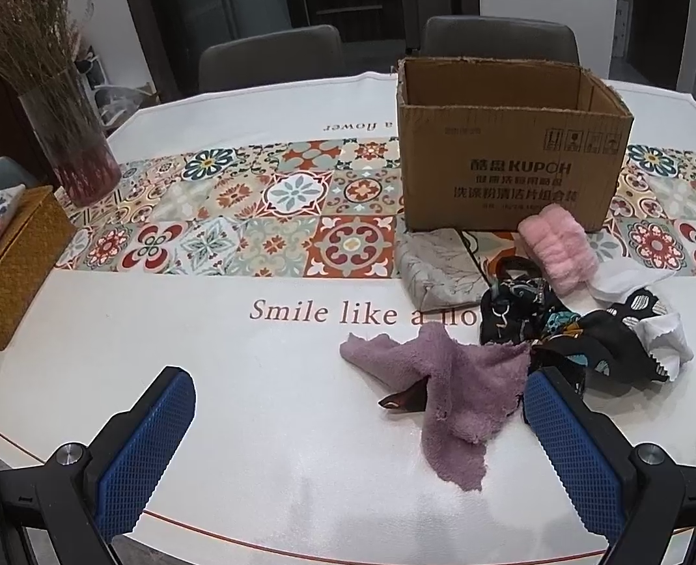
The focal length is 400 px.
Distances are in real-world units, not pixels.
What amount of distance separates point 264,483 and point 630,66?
4126 millimetres

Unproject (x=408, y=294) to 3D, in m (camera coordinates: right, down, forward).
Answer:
(0.059, 0.012, 0.390)

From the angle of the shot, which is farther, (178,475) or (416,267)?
(416,267)

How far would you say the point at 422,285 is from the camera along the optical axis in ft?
1.17

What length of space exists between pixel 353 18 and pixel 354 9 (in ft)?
0.31

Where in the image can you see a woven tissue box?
[0,263]

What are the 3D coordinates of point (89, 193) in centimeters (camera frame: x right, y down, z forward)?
(-48.3, -15.7, 62.0)

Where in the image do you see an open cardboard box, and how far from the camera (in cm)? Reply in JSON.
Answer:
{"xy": [514, 153], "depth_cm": 34.3}

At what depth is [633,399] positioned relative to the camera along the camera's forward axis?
0.27 m

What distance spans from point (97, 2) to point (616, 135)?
2.24 metres

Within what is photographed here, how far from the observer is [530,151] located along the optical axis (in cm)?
33.8

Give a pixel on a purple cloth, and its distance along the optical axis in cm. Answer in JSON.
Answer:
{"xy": [449, 387], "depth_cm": 27.1}

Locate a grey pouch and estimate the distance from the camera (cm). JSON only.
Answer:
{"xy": [439, 270], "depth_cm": 38.0}

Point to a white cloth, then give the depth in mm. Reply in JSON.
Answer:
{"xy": [667, 342], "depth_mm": 238}

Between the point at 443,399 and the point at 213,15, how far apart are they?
198.7cm

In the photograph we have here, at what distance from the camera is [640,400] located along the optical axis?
0.885 feet

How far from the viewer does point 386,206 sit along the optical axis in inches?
19.06

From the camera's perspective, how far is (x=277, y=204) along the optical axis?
52.2cm

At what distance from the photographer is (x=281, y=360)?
36.1 centimetres

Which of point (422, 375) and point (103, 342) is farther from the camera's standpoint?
point (103, 342)

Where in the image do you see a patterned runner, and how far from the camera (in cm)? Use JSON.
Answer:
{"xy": [267, 218], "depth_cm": 50.6}

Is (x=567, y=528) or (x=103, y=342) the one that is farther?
(x=103, y=342)

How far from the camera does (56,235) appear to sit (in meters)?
0.52
